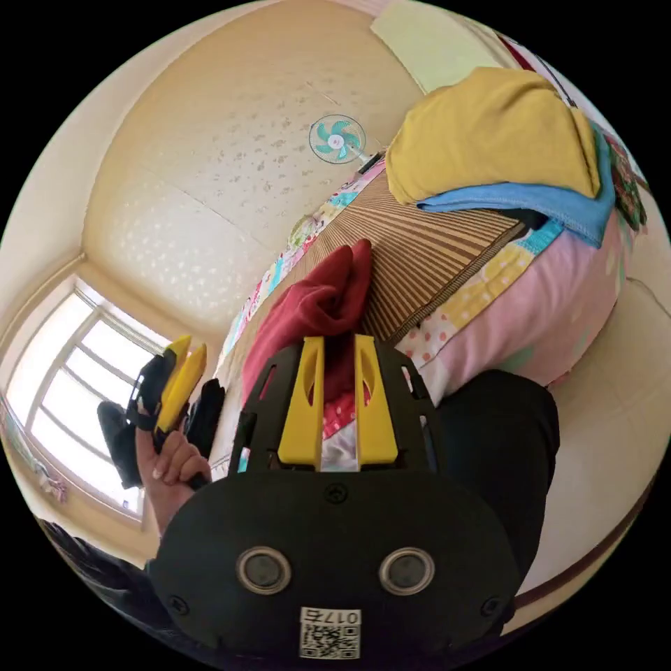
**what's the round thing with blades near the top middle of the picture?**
a teal fan

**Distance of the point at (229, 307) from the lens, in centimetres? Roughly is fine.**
207 centimeters

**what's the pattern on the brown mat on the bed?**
it has thin dark and light brown stripes running along it.

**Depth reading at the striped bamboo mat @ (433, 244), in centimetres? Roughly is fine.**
29 centimeters

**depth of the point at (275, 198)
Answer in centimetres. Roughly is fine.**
147 centimeters

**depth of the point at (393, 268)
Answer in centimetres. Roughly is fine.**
34 centimeters

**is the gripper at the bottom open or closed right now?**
it's partly open

